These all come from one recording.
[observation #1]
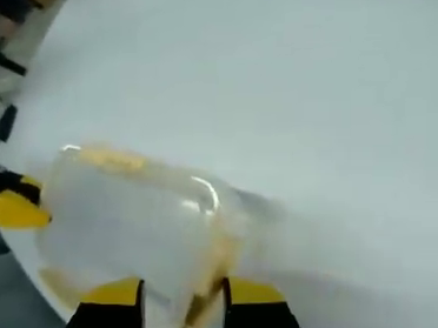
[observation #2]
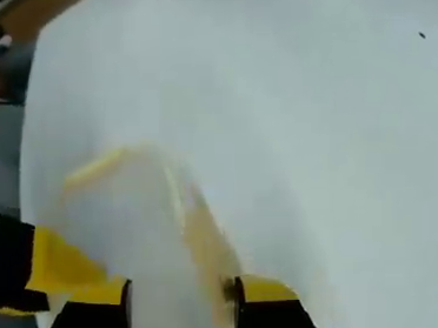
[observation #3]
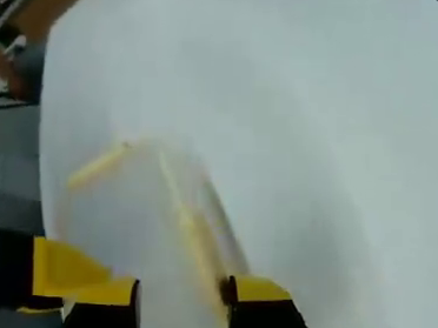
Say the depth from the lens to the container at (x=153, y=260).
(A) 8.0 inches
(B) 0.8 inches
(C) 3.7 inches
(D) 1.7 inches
A

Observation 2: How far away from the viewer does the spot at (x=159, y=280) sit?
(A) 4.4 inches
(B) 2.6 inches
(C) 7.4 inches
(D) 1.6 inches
C

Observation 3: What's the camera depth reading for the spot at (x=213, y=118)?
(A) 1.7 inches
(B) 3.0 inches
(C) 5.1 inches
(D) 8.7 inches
D

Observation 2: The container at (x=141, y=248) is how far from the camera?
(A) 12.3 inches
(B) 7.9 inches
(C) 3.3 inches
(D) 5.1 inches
B

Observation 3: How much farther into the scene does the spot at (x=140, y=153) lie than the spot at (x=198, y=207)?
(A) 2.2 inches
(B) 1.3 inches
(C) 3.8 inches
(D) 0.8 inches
B

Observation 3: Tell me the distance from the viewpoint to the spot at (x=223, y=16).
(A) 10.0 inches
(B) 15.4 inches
A

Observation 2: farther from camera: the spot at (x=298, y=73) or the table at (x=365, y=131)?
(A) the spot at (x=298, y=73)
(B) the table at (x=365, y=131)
A

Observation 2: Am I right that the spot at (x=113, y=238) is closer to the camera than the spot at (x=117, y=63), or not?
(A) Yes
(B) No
A

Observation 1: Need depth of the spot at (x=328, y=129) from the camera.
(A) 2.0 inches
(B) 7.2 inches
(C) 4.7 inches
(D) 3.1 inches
B

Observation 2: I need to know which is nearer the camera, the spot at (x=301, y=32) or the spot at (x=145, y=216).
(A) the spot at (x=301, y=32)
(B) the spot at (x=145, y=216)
B

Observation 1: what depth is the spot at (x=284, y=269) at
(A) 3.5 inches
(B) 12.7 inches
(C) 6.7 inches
C

